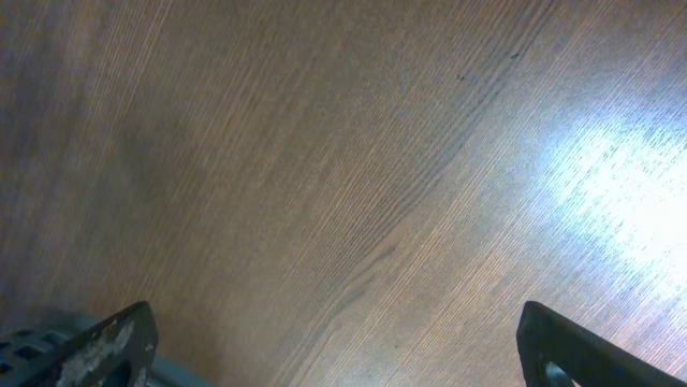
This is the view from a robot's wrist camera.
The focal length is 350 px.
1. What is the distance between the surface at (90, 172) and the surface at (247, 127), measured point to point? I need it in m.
0.165 m
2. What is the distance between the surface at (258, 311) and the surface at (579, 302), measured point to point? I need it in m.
0.305 m
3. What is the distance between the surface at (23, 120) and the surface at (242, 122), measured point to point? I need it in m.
0.216 m
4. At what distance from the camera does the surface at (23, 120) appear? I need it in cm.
33.0 cm
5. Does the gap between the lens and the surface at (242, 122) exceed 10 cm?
Yep
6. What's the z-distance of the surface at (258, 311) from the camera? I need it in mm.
348 mm
